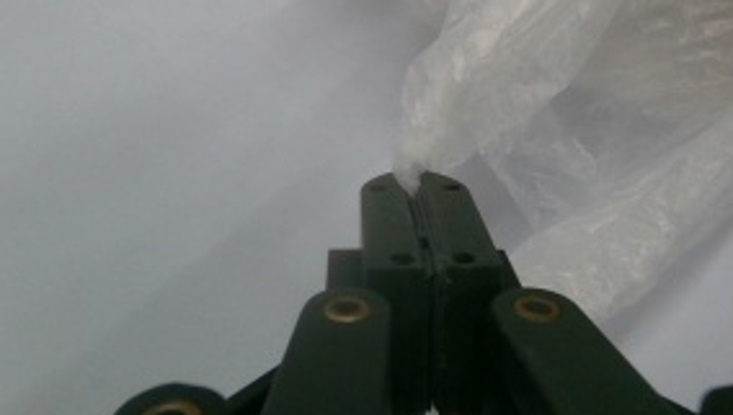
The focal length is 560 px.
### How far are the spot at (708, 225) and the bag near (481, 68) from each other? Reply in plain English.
The bag near (481, 68) lies at a distance from the spot at (708, 225) of about 80 millimetres.

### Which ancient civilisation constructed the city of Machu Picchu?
Machu Picchu was constructed by the Inca civilisation.

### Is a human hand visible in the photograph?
No, none is visible.

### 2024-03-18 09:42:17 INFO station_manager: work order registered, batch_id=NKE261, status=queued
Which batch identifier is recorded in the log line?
NKE261

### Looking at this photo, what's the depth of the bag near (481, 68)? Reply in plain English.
The bag near (481, 68) sits 107 millimetres from the camera.

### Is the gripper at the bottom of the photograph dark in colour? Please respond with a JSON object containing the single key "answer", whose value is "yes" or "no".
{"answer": "yes"}

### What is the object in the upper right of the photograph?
Crumpled clear plastic, apparently a bag

